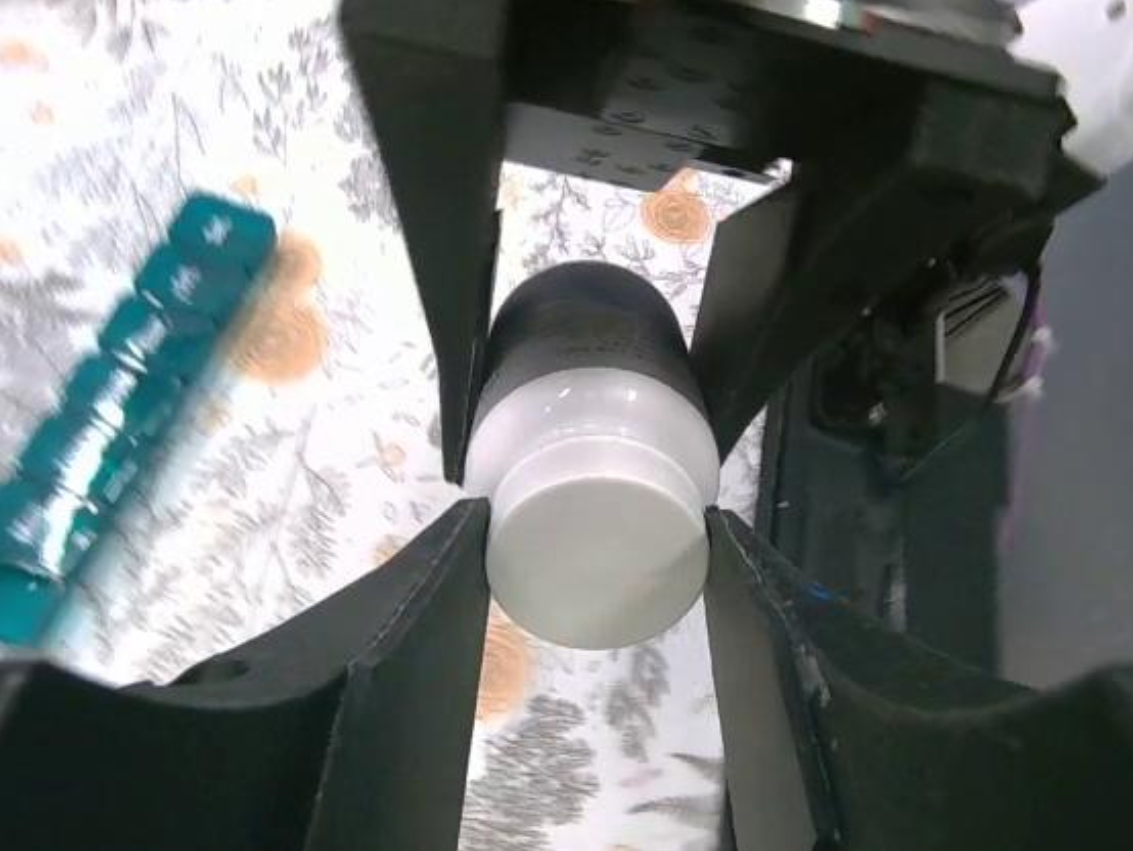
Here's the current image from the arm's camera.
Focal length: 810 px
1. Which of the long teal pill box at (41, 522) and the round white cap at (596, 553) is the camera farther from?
The long teal pill box.
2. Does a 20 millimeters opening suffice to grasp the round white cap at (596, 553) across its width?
No.
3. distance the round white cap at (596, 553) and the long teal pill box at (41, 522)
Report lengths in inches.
10 inches.
